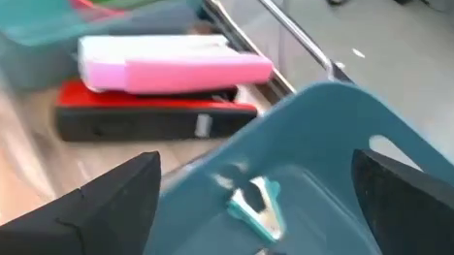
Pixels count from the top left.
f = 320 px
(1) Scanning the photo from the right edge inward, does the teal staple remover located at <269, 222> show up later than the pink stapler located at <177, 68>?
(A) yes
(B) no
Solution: B
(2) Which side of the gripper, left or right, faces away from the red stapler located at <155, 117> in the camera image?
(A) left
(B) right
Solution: B
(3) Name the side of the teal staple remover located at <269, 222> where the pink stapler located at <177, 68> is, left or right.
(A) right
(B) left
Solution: B
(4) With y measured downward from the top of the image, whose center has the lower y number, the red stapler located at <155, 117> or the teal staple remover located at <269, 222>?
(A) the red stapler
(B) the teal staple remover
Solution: A
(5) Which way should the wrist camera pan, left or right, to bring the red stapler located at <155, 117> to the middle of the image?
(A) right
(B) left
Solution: B
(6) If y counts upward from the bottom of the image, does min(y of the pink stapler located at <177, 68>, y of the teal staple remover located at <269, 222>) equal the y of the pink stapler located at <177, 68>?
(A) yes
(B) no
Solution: B
